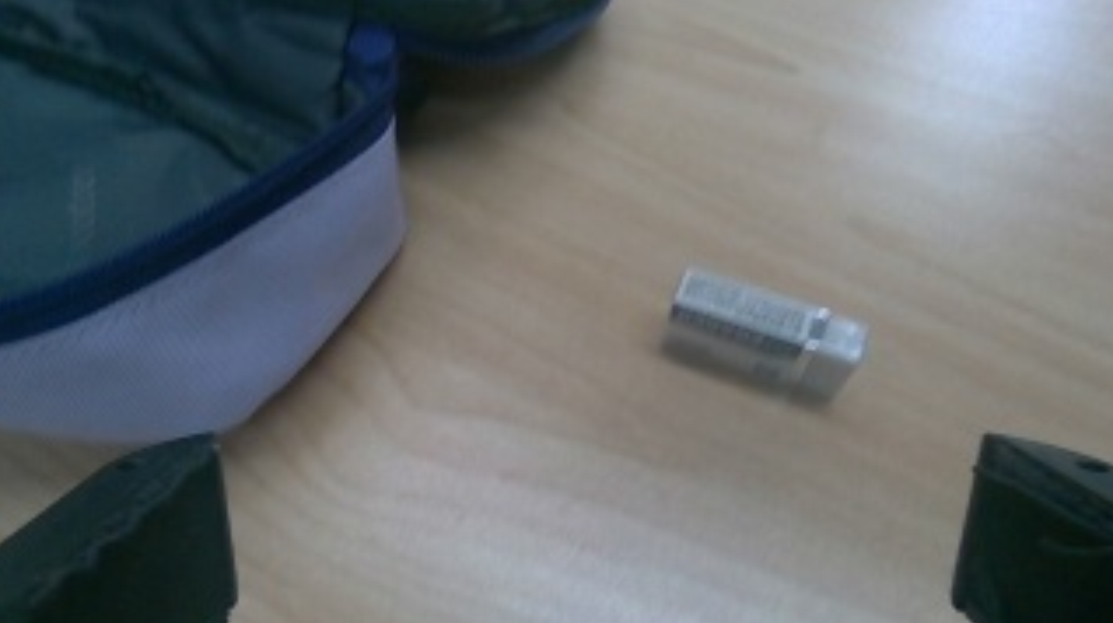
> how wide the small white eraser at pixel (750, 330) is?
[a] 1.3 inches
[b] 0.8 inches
b
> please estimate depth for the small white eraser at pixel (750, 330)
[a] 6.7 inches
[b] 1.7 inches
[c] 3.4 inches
a
